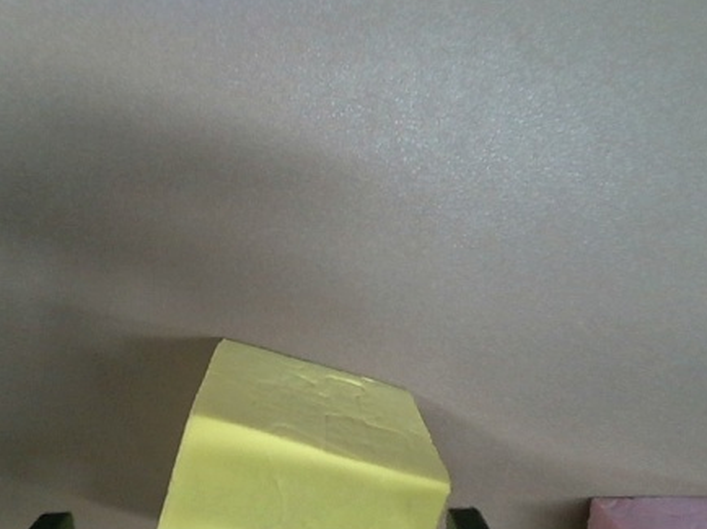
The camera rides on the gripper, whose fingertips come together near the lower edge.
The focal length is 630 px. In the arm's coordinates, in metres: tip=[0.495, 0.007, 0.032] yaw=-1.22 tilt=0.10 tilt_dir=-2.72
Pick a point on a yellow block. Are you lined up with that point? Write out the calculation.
Yellow block: at (300, 521)
Going straight down, the gripper lands at: (262, 518)
Gap right in the picture: about 0.011 m
Gap up in the picture: about 0.014 m
Picture right, in the arm's axes = (cos(yaw), sin(yaw)) = (cos(-1.22), sin(-1.22)) = (0.344, -0.939)
Picture up, in the arm's axes = (-sin(yaw), cos(yaw)) = (0.939, 0.344)
Move = gap right * picture right + gap up * picture up = 0.011 * (0.344, -0.939) + 0.014 * (0.939, 0.344) = (0.017, -0.006) m
Target = tip + move = (0.495, 0.007) + (0.017, -0.006) = (0.512, 0.001) m
Length of the move = sqrt(0.017^2 + (-0.006)^2) = 0.018 m
Lined up (within 0.02 m)? 0.018 < 0.02, so yes
